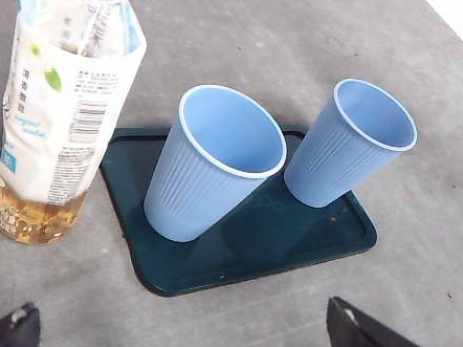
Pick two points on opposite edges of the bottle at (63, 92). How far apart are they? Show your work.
Physical span ≈ 6.1 cm
Edge pixels: (8, 83), (122, 102)
Span in the image = √((122 − 8)² + (102 − 83)²) = 116 px
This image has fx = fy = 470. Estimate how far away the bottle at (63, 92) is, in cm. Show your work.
Depth = focal length × physical span ÷ span in the image = 470 × 6.1 ÷ 116 = 24.7 cm
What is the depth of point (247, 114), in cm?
37.0
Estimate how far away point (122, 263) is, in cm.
37.4
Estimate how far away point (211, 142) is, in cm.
39.0
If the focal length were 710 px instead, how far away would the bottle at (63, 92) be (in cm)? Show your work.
Depth = focal length × physical span ÷ span in the image = 710 × 6.1 ÷ 116 = 37.3 cm
